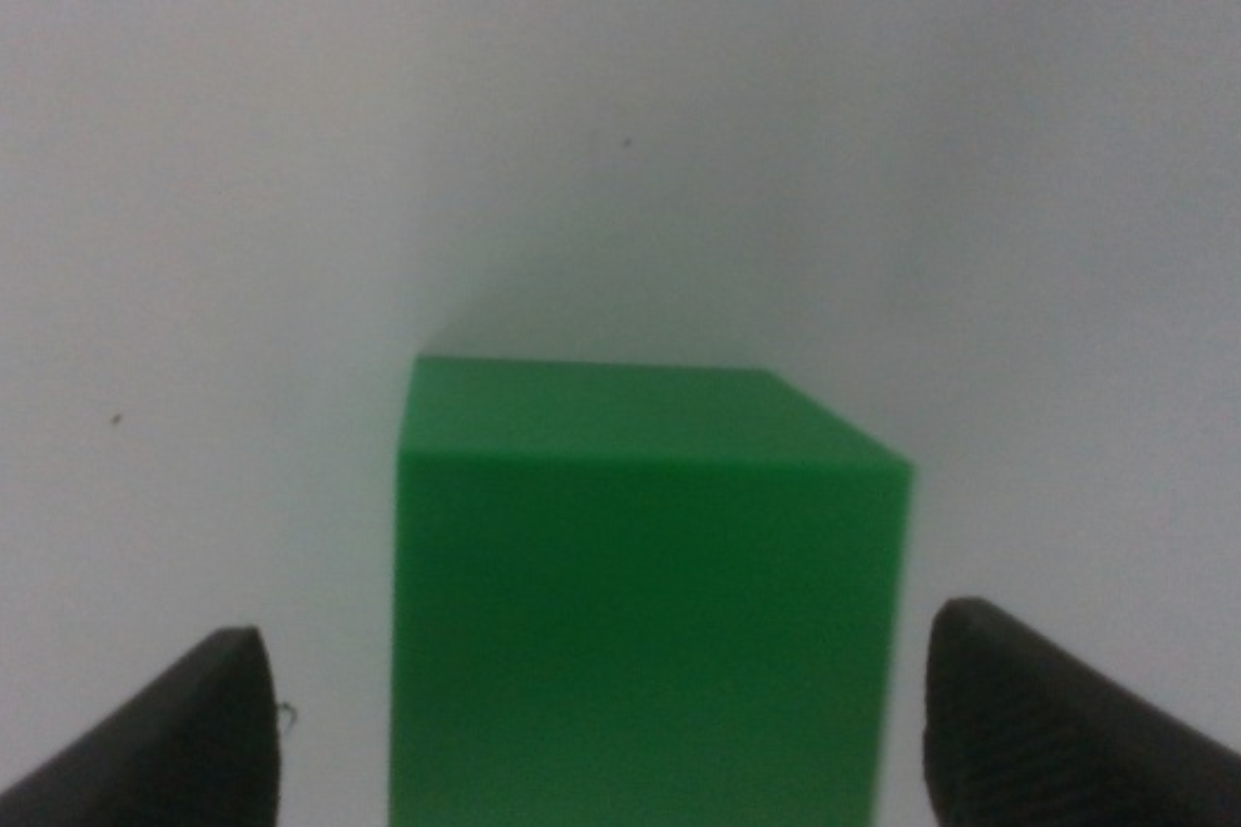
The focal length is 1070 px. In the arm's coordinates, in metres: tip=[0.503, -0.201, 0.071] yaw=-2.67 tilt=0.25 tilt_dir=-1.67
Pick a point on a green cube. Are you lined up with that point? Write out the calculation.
Green cube: pixel (646, 603)
Where the gripper would land: (619, 687)
Offset right in the image ≈ 0.001 m
Offset up in the image ≈ 0.014 m
Image right, in the arm's axes = (cos(yaw), sin(yaw)) = (cos(-2.67), sin(-2.67)) = (-0.891, -0.454)
Image up, in the arm's axes = (-sin(yaw), cos(yaw)) = (0.454, -0.891)
Move = offset right × image right + offset up × image up = 0.001 × (-0.891, -0.454) + 0.014 × (0.454, -0.891) = (0.005, -0.013) m
Target = tip + move = (0.503, -0.201) + (0.005, -0.013) = (0.508, -0.214) m
Length of the move = √(0.005² + (-0.013)²) = 0.014 m
Lined up (within 0.02 m)? 0.014 < 0.02, so yes
